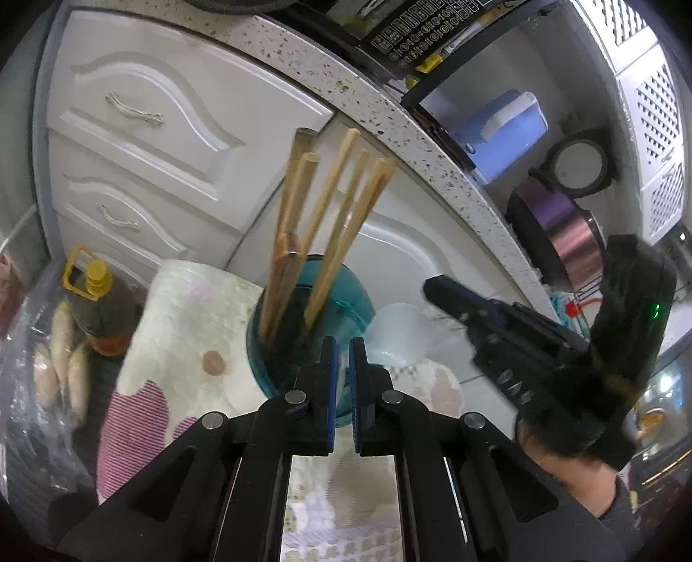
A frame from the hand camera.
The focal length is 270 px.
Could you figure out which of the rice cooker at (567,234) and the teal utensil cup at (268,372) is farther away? rice cooker
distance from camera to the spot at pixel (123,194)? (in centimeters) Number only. 30.0
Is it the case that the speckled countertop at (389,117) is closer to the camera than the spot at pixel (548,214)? Yep
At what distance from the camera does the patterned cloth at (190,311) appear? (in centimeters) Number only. 24.9
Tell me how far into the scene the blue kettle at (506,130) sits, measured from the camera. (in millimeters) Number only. 415
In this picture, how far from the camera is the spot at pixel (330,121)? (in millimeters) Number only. 253
